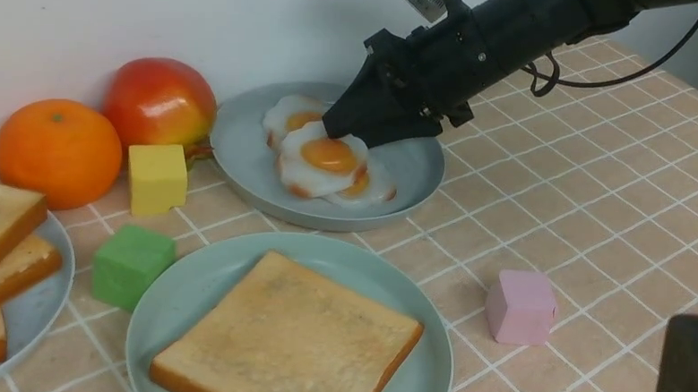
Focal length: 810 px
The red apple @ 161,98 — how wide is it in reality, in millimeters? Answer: 77 millimeters.
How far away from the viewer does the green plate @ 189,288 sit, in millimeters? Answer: 514 millimeters.
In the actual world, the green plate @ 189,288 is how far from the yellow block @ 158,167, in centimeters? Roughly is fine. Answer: 10 centimeters.
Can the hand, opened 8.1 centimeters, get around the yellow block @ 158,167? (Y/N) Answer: Y.
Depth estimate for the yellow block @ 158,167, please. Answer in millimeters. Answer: 565 millimeters.
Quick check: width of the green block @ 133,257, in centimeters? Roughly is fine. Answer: 5 centimeters.
